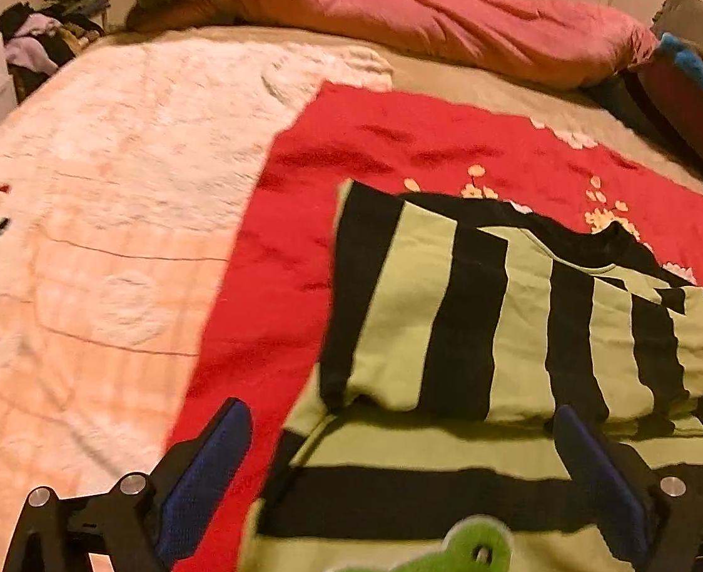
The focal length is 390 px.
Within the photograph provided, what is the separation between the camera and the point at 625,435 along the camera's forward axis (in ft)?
0.674

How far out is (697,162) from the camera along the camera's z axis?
1.884 ft

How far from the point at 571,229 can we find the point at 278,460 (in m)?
0.323

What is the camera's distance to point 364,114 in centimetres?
38.7

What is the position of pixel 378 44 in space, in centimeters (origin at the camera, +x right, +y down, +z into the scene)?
(3.7, -48.1, 65.5)

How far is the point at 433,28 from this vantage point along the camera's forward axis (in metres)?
0.603

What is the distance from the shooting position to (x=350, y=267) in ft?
0.809

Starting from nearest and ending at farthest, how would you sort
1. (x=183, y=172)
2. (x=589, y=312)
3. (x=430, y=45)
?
(x=589, y=312) < (x=183, y=172) < (x=430, y=45)

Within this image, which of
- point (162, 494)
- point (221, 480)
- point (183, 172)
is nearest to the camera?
point (162, 494)

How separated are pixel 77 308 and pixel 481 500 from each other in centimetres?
30.2

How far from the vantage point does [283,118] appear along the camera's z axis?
411 millimetres

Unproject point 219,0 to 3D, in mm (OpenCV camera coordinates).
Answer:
(-324, -642, 657)

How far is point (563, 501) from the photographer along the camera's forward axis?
177 mm

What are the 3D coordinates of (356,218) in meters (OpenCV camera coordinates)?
(0.003, -0.048, 0.271)

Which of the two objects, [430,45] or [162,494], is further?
[430,45]

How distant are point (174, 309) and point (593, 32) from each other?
910mm

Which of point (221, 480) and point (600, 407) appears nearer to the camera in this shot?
point (221, 480)

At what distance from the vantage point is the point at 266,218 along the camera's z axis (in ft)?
0.978

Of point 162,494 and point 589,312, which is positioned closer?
point 162,494

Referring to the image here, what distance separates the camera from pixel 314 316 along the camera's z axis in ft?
0.815

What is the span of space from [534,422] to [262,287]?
0.197 m

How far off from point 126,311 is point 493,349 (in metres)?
0.254

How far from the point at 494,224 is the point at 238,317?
0.220 metres
